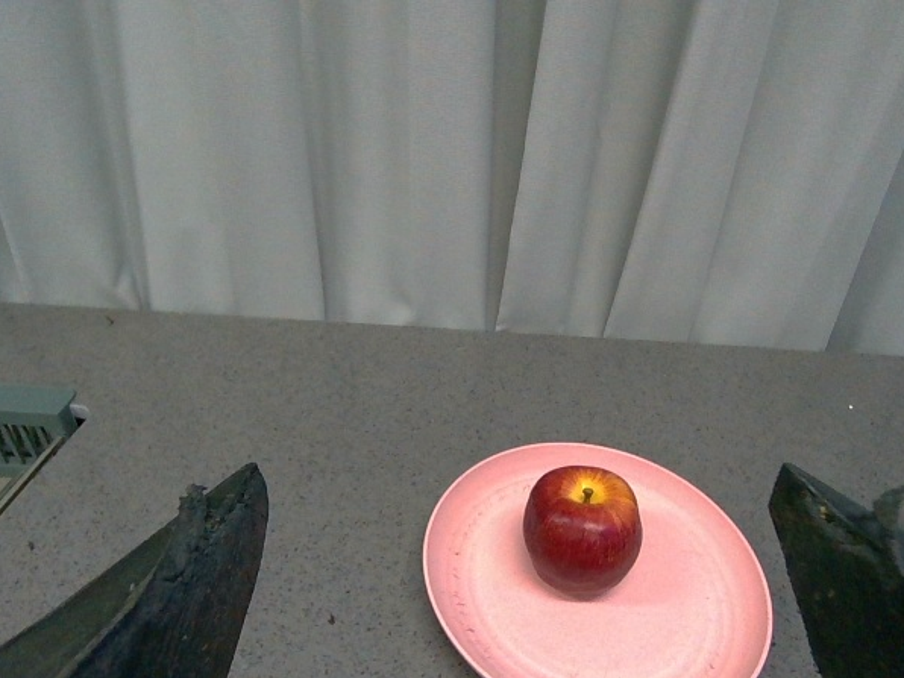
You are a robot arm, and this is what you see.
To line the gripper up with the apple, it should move 6.5 cm right and 19.3 cm down.
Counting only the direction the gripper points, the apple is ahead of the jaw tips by 19.4 cm.
